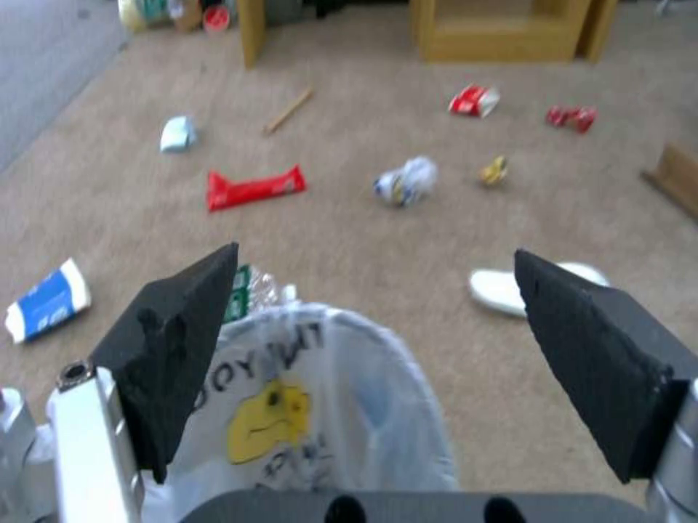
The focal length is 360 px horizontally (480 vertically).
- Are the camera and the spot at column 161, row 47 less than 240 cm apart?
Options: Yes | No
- Yes
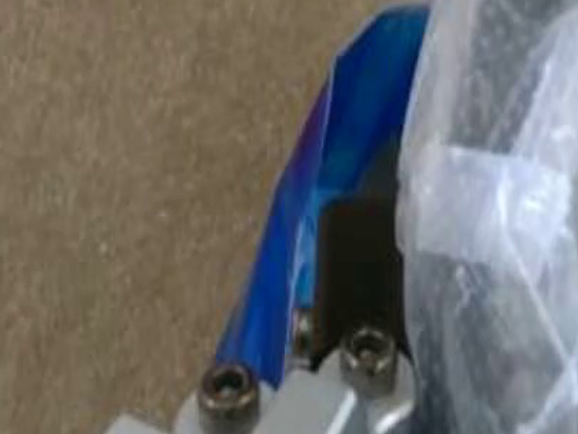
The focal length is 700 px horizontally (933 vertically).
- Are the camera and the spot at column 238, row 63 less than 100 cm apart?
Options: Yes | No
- Yes
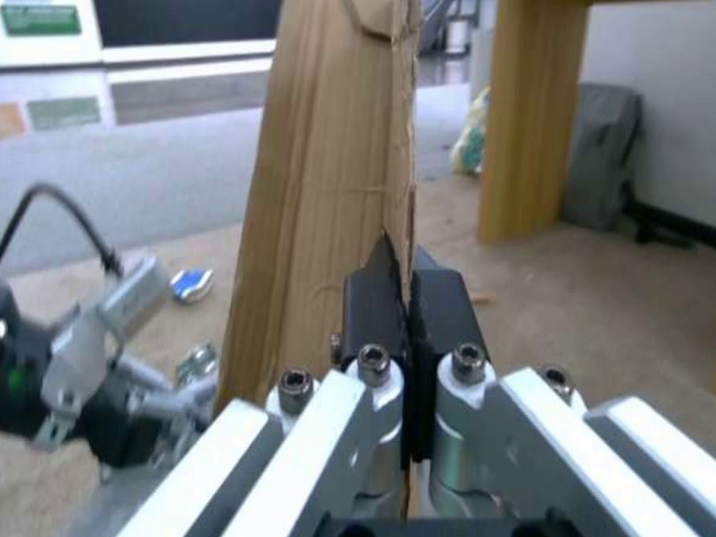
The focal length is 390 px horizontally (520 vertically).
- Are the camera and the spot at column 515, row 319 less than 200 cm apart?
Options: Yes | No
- Yes
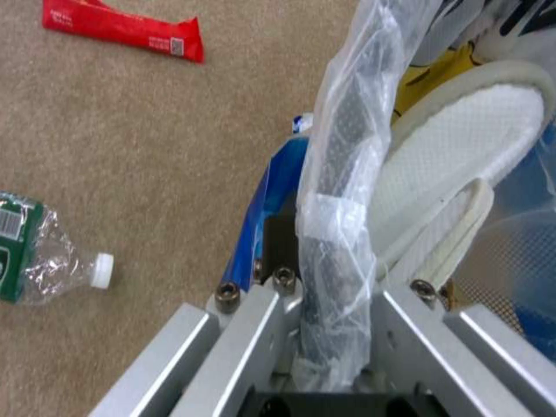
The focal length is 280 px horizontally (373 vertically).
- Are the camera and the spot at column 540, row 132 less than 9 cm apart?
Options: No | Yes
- No
